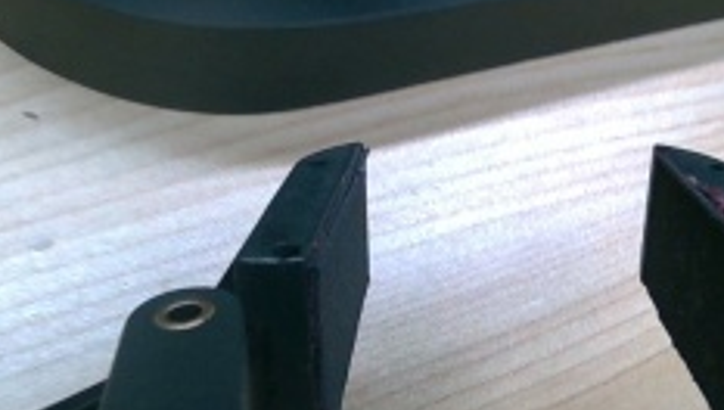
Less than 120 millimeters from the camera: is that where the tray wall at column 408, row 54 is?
no
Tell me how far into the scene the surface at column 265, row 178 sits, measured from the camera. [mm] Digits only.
151
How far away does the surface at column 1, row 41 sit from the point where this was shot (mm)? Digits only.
159
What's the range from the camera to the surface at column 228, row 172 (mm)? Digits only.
151
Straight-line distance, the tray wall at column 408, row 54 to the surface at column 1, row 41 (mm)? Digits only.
91
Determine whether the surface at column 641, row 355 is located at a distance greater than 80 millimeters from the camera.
yes
